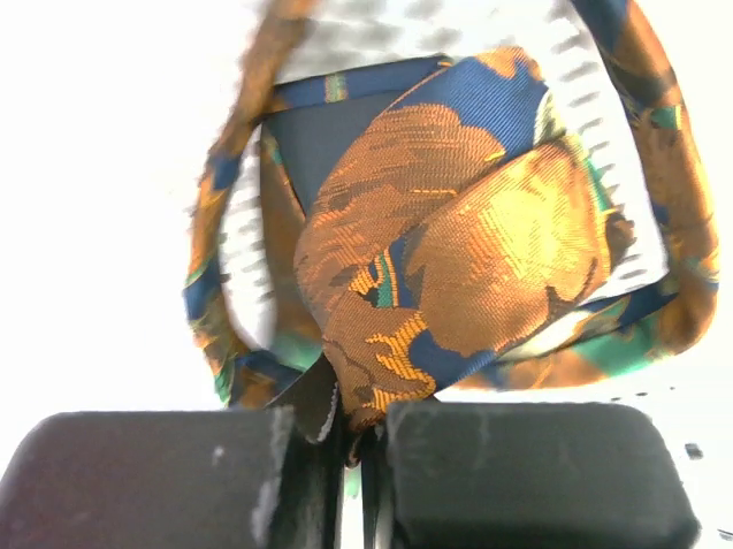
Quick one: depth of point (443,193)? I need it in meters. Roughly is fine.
Close to 0.10 meters.

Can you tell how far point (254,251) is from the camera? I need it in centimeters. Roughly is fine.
Estimated at 19 centimeters.

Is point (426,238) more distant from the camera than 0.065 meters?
Yes.

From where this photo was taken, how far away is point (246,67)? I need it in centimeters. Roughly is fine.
It's 15 centimeters away.

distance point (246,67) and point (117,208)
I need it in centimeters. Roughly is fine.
Close to 9 centimeters.

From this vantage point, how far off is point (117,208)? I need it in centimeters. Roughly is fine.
Looks like 19 centimeters.

